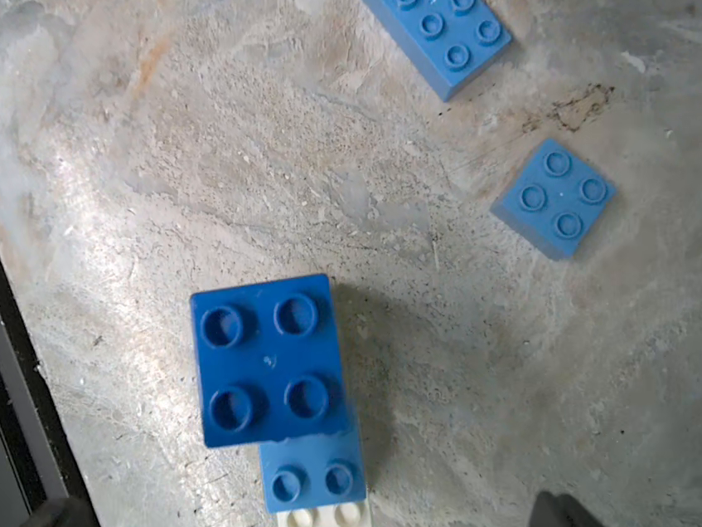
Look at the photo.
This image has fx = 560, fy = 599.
Q1. How far away from the viewer does the lighter blue brick @ (310, 478) sit in millimeters? Just the number.
A1. 182

Q2. Pick the nearer of the dark blue brick @ (268, 363) and the point at (47, 65).
A2. dark blue brick @ (268, 363)

Q3. Estimate depth: the point at (659, 170). Measure in millimeters. Just the number.
A3. 241

Q4. Tell me the distance from the viewpoint to the point at (127, 329). Measure in millimeters. Just the number.
A4. 235

Q5. How much is the distance from the dark blue brick @ (268, 363) to the lighter blue brick @ (310, 478) in millimeters? Just the number.
A5. 69

